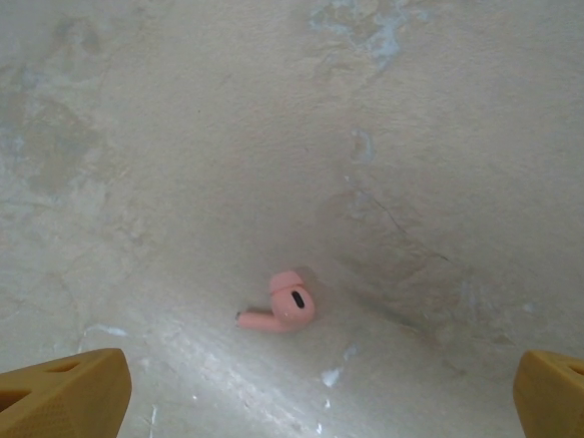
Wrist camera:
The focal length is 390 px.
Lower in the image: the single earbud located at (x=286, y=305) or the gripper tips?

the gripper tips

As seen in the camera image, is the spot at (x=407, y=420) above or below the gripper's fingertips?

below

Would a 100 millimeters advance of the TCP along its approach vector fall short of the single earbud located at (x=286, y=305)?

no

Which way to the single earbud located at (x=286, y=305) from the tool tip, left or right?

left

